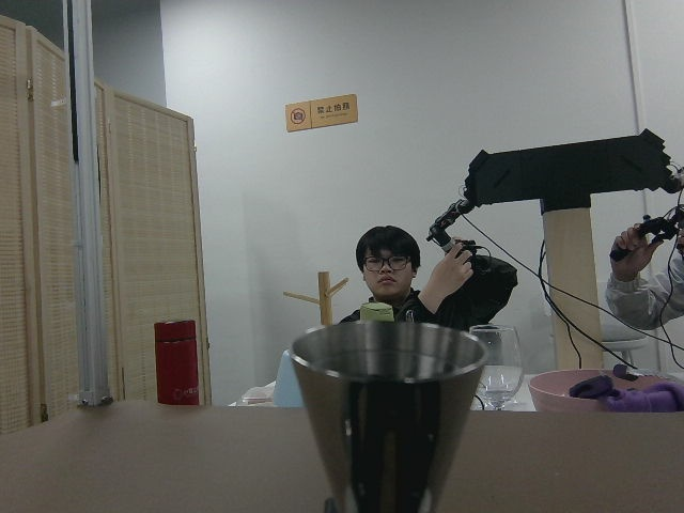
<question>Which of these is closer to the viewer: the spot at (x=345, y=151) or the spot at (x=39, y=67)?</question>
<answer>the spot at (x=39, y=67)</answer>
<question>The spot at (x=273, y=59) is how far from the camera? Round it.</question>
<answer>~2.8 m</answer>
<question>which is nearer, the spot at (x=43, y=143) or the spot at (x=674, y=416)</question>
<answer>the spot at (x=674, y=416)</answer>
<question>What's the camera depth reading for the spot at (x=416, y=148)? Round it.</question>
<answer>~2.6 m</answer>
<question>Find the distance between the spot at (x=637, y=103) and the camera. Round it.</question>
<answer>~2.3 m</answer>
